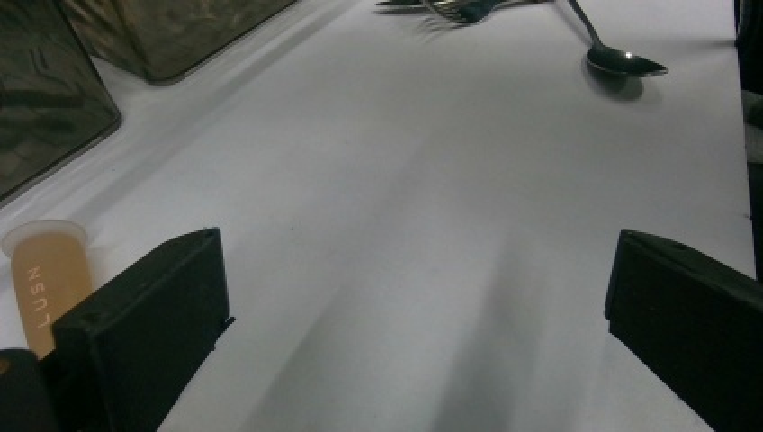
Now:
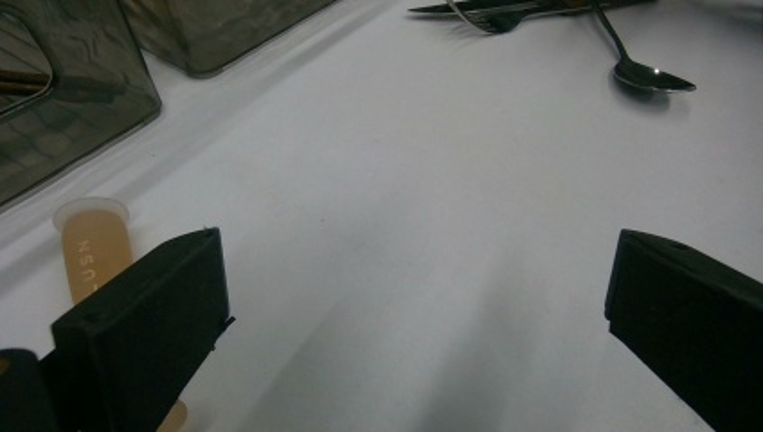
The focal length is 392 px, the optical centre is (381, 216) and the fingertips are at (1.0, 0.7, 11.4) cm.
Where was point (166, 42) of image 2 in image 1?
[122, 50]
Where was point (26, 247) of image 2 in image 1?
out of view
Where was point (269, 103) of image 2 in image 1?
[233, 108]
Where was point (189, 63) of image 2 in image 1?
[148, 71]
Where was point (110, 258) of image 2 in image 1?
[64, 284]
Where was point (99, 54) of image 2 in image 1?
[48, 66]
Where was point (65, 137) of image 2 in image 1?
[16, 156]
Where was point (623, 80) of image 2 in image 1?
[596, 65]
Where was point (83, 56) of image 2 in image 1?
[30, 68]
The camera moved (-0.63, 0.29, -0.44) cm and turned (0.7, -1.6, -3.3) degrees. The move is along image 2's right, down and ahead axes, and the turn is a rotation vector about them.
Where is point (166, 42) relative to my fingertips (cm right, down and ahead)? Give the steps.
Same point in image 1: (122, 50)
Lens distortion: small
Corrected for the turn = (122, 50) rotated by (-0.7, 1.6, 3.3) degrees = (148, 44)
Shift in x = 148 − 166 = -18 px
Pixels from centre = 148 − 381 = -233 px
Depth = (focal length × move right − pixels from centre × move ahead) / shift = (392 × (-0.63) − (-233) × (-0.44)) / (-18) = (-246.96 − 102.52) / (-18) = -349.48 / (-18) = 19.4 cm
Right of the camera ≈ -10.8 cm
Down from the camera ≈ -8.7 cm
Offset = (right, down, depth) − fingertips = (-10.8, -8.7, 19.4) − (1.0, 0.7, 11.4) = (-11.8, -9.4, 8.0) cm
Between the fingers? no
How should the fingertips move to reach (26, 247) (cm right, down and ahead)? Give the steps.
Same point in image 1: out of view, so can't triangulate
Depth by eye ≈ 13.4 cm
Right of the camera ≈ -12.3 cm
Down from the camera ≈ 1.1 cm
Offset = (right, down, depth) − fingertips = (-12.3, 1.1, 13.4) − (1.0, 0.7, 11.4) = (-13.3, 0.4, 2.0) cm
Between the fingers? no
